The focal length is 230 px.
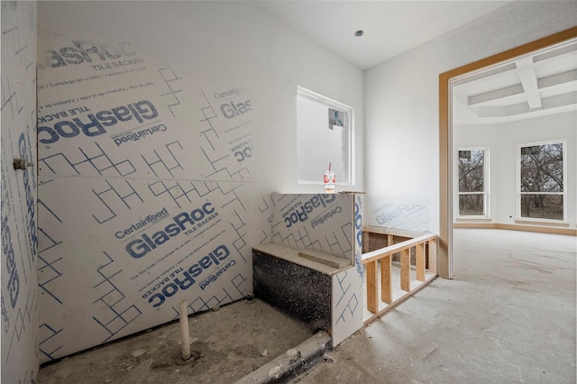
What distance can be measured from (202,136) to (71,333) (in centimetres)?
143

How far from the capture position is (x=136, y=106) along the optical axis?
1.52 meters

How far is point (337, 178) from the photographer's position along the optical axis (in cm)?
304

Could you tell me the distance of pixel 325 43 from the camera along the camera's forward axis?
8.79 ft

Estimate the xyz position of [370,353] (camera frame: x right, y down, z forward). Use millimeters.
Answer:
(487, 956, 1359)

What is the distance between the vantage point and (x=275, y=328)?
1.55 m

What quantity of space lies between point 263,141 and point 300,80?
2.88 ft

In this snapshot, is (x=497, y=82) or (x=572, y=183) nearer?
(x=497, y=82)

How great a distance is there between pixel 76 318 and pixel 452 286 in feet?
9.92

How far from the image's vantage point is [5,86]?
2.45 feet

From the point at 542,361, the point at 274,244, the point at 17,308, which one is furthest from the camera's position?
the point at 274,244

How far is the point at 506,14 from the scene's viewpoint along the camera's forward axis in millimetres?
2137

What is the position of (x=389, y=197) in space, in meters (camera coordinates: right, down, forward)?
(1.34, 0.08, 3.07)

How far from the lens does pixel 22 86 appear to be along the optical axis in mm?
945

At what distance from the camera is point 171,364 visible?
4.02 ft

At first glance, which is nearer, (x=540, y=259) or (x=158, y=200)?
(x=158, y=200)

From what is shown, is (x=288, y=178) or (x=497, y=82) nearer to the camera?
(x=288, y=178)

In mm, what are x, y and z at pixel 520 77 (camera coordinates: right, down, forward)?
(3490, -1728, 3459)

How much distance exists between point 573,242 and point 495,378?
199 inches

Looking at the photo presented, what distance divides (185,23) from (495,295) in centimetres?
344

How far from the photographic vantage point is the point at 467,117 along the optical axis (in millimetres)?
5484

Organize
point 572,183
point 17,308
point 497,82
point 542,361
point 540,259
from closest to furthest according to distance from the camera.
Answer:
point 17,308, point 542,361, point 540,259, point 497,82, point 572,183

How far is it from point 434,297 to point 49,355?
2744mm
